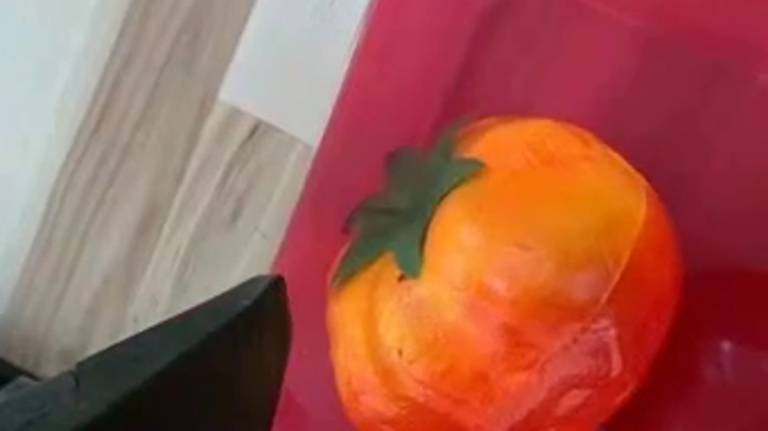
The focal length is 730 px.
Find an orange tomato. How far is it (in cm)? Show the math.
Position in the image: (493, 350)
Opposite edges: (352, 419), (648, 185)
Size in the image = sqrt((648 - 352)^2 + (419 - 185)^2) = 377 px
Real size ≈ 7.2 cm
Depth = focal length * real size / size in the image = 730 * 7.2 / 377 = 13.9 cm
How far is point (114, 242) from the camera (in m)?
0.221
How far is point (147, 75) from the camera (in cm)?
21.3
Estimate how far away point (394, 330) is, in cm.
13.2
